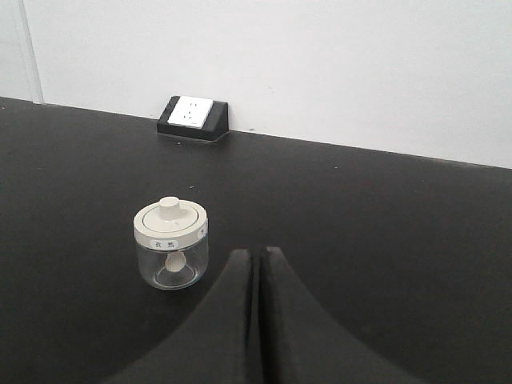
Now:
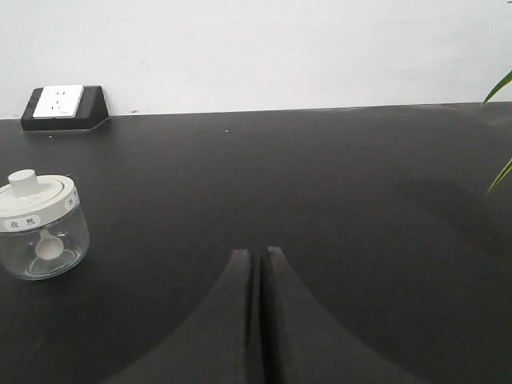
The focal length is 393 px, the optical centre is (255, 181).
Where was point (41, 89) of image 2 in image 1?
[177, 97]
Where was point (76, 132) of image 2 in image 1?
[200, 142]
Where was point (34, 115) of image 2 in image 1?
[169, 121]
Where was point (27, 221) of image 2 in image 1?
[168, 243]
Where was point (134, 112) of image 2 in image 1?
[252, 130]
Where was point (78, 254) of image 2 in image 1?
[197, 272]
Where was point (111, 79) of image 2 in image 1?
[237, 96]
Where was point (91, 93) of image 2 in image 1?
[218, 108]
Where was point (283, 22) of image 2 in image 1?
[415, 68]
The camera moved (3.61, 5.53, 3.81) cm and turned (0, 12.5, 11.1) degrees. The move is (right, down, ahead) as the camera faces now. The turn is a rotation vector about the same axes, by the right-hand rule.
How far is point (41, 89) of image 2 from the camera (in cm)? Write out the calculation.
Same point in image 1: (177, 97)
Lens distortion: small
With the camera's turn undone = (177, 97) rotated by (0, -12.5, -11.1) degrees = (66, 117)
Disparity in y = 117 - 89 = 28 px
Pixels from centre = 117 - 181 = -64 px
Depth = (focal length * move down - pixels from centre * move ahead) / disparity = (393 * 5.53 - (-64) * 3.81) / 28 = (2173.29 - (-243.84)) / 28 = 2417.13 / 28 = 86.3 cm
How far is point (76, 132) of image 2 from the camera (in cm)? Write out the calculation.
Same point in image 1: (200, 142)
Lens distortion: small
With the camera's turn undone = (200, 142) rotated by (0, -12.5, -11.1) degrees = (102, 160)
Disparity in y = 160 - 132 = 28 px
Pixels from centre = 160 - 181 = -21 px
Depth = (focal length * move down - pixels from centre * move ahead) / disparity = (393 * 5.53 - (-21) * 3.81) / 28 = (2173.29 - (-80.01)) / 28 = 2253.3 / 28 = 80.5 cm
